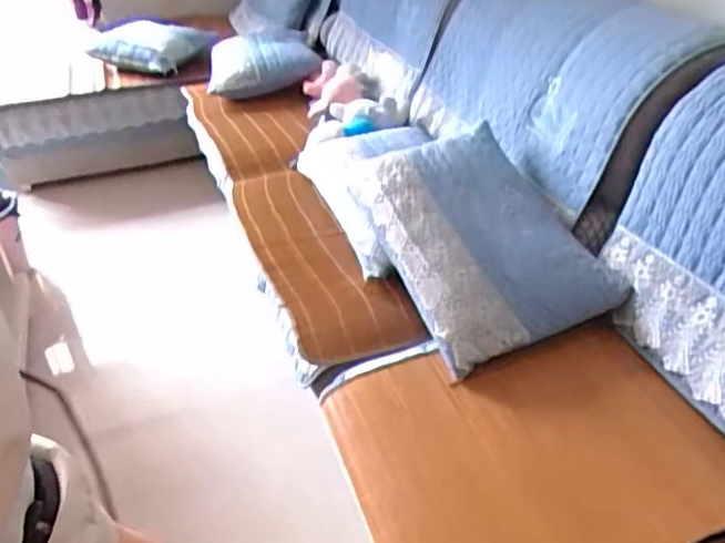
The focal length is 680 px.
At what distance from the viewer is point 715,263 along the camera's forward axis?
1221 millimetres

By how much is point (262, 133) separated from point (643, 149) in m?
1.334

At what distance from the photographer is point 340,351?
59.21 inches

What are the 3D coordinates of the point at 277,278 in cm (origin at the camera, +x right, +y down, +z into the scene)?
(-20.4, 1.7, 164.5)

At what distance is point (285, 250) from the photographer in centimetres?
179.1

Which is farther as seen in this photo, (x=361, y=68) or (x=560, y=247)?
(x=361, y=68)

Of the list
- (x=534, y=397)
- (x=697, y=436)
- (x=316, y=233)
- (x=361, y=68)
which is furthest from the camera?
(x=361, y=68)

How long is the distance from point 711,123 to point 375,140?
956mm

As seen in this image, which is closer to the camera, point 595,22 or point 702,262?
point 702,262

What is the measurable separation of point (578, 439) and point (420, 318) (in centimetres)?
39.8

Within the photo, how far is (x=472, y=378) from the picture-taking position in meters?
1.347

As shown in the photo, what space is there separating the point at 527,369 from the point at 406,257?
336 millimetres

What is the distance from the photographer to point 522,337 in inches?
52.54

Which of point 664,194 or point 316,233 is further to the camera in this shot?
point 316,233

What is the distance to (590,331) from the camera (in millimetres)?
1406

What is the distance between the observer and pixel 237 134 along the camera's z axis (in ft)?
7.864

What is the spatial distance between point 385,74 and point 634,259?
1.350 m

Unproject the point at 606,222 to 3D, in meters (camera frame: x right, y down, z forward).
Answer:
(0.538, -0.109, 1.505)

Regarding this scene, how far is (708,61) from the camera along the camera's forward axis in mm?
1302

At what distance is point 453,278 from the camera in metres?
1.388

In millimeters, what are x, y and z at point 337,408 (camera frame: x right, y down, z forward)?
(-49, 266, 1331)

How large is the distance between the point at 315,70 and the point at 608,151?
1.363 m

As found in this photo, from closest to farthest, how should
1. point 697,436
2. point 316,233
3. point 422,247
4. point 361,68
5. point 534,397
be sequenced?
point 697,436 → point 534,397 → point 422,247 → point 316,233 → point 361,68
